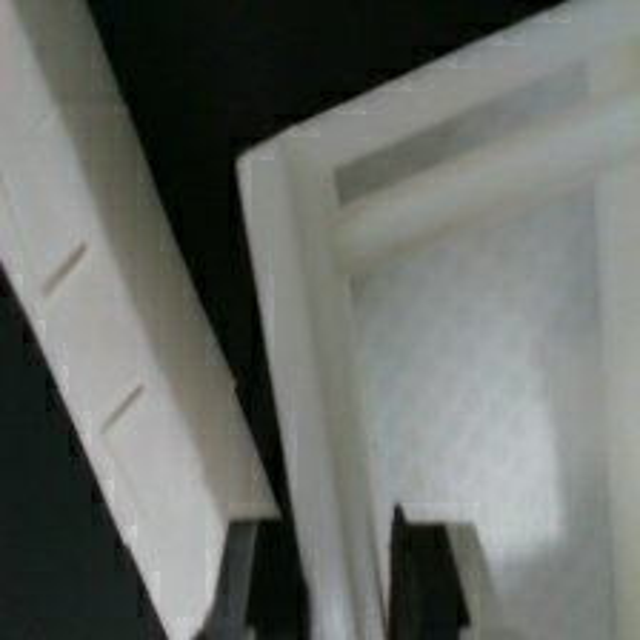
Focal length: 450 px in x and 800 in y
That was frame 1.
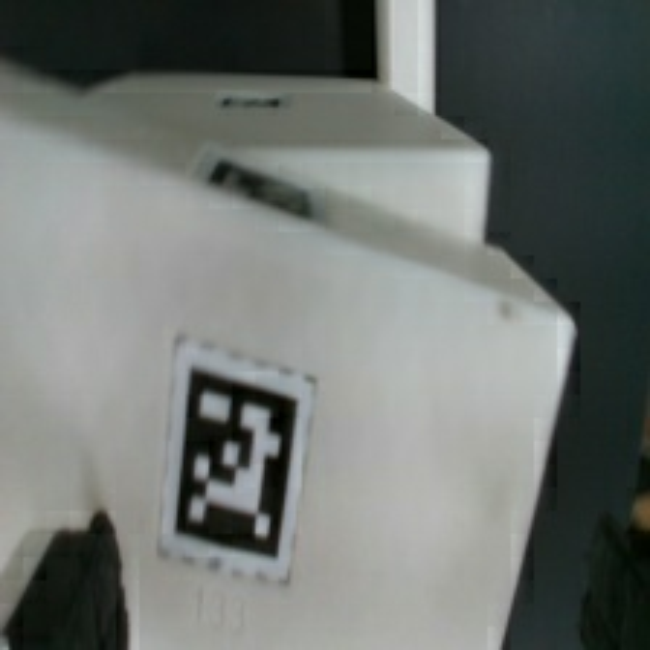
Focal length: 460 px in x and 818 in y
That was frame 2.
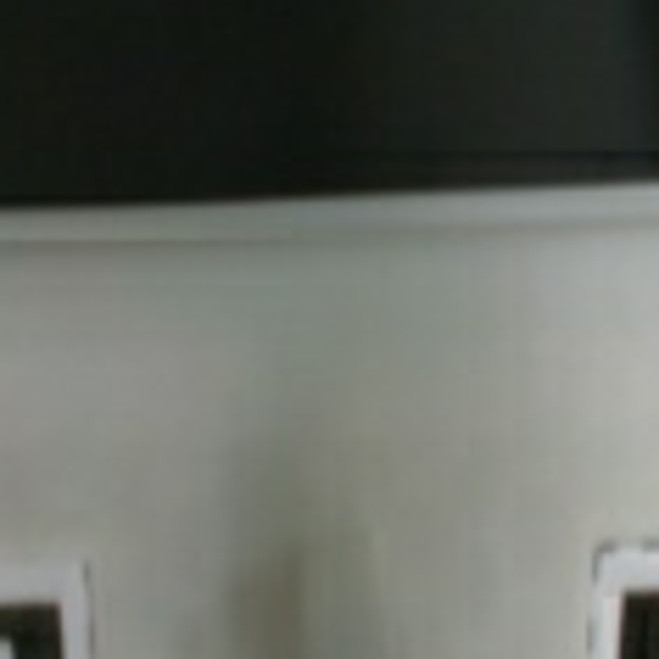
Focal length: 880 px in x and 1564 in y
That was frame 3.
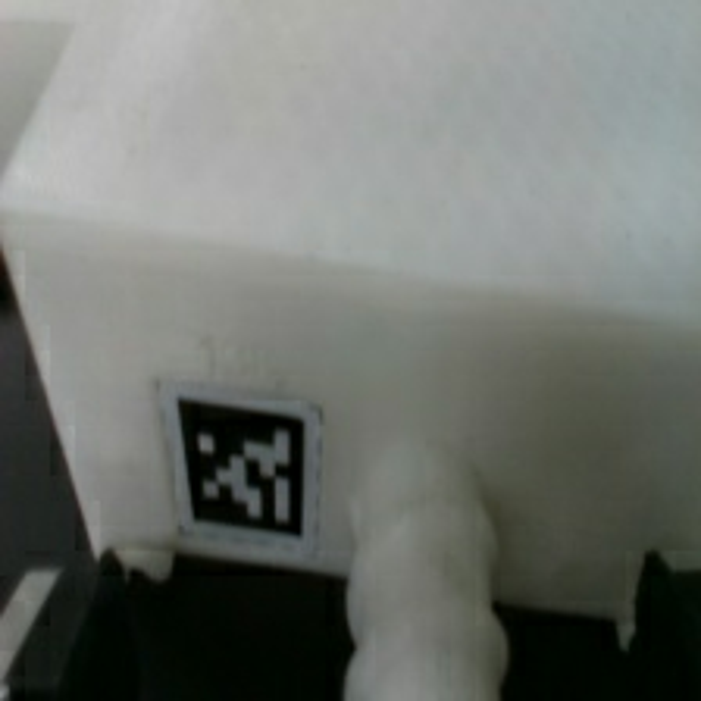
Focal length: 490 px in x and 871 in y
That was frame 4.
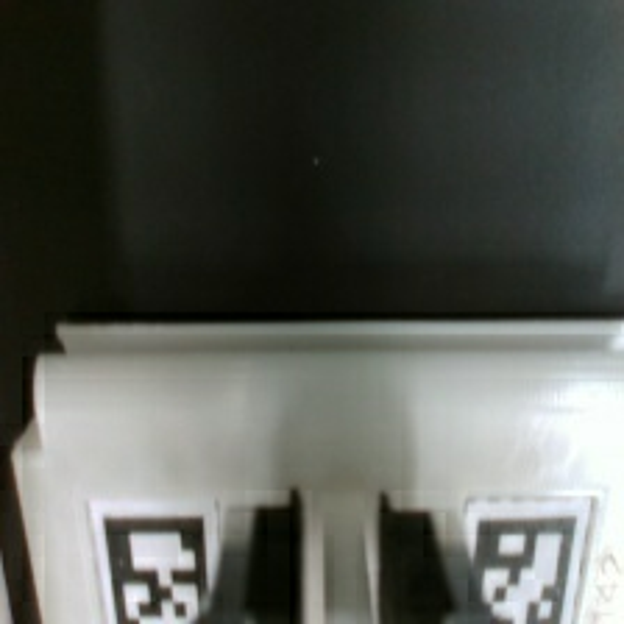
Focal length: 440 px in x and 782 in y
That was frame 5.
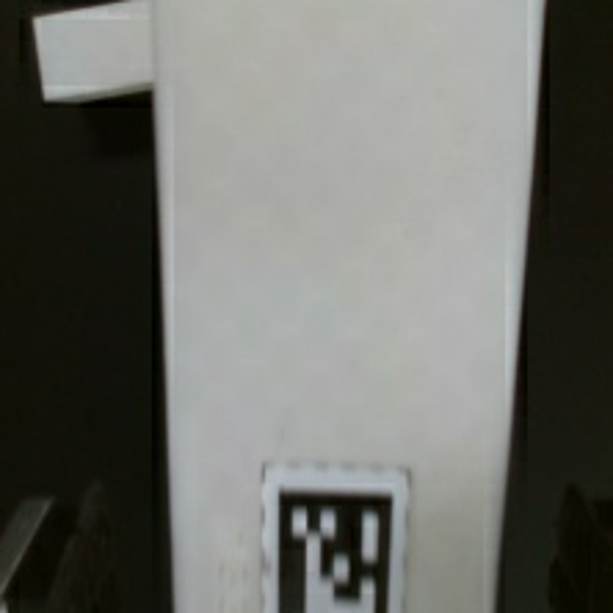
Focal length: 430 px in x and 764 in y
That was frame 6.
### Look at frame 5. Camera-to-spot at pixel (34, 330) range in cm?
9.2 cm

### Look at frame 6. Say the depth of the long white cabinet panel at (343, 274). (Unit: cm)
7.5 cm

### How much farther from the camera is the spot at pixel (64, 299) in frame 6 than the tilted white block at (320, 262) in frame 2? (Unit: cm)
16.0 cm

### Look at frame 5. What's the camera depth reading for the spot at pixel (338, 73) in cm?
8.1 cm

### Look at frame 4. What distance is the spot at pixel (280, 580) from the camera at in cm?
10.5 cm

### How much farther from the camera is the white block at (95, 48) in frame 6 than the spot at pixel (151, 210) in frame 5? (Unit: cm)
10.7 cm

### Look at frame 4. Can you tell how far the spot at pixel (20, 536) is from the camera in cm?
10.3 cm

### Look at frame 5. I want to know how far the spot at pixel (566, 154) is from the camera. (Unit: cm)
8.5 cm

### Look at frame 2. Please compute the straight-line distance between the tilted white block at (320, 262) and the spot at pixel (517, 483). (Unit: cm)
4.8 cm

